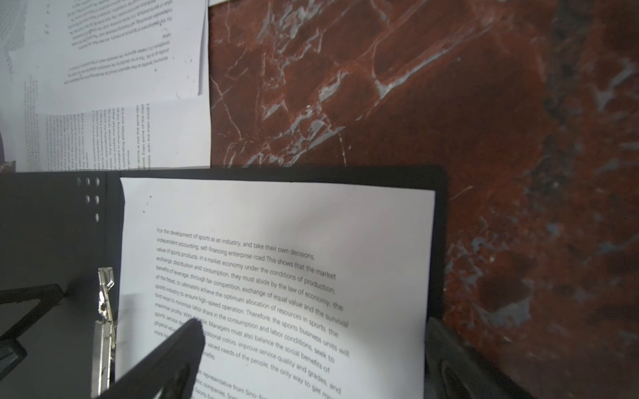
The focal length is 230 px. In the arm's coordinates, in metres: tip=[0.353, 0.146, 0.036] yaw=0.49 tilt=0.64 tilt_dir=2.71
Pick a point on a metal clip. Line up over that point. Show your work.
Metal clip: pixel (105, 325)
Spot straight below the gripper: (327, 308)
Offset right in the image ~ -0.193 m
Offset up in the image ~ -0.042 m
Image right, in the arm's axes = (cos(yaw), sin(yaw)) = (cos(0.49), sin(0.49)) = (0.882, 0.471)
Image up, in the arm's axes = (-sin(yaw), cos(yaw)) = (-0.471, 0.882)
Move = offset right * image right + offset up * image up = -0.193 * (0.882, 0.471) + (-0.042) * (-0.471, 0.882) = (-0.150, -0.128) m
New position = tip + move = (0.353, 0.146) + (-0.150, -0.128) = (0.203, 0.018) m
Length of the move = sqrt((-0.150)**2 + (-0.128)**2) = 0.197 m
Already lined up (within 0.02 m)? 0.197 >= 0.02, so no
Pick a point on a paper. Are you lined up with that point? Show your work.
Paper: pixel (296, 265)
Spot straight below the gripper: (327, 308)
Offset right in the image ~ -0.017 m
Offset up in the image ~ 0.018 m
Image right, in the arm's axes = (cos(yaw), sin(yaw)) = (cos(0.49), sin(0.49)) = (0.882, 0.471)
Image up, in the arm's axes = (-sin(yaw), cos(yaw)) = (-0.471, 0.882)
Move = offset right * image right + offset up * image up = -0.017 * (0.882, 0.471) + 0.018 * (-0.471, 0.882) = (-0.023, 0.008) m
New position = tip + move = (0.353, 0.146) + (-0.023, 0.008) = (0.330, 0.154) m
Length of the move = sqrt((-0.023)**2 + 0.008**2) = 0.024 m
Lined up (within 0.02 m)? 0.024 >= 0.02, so no
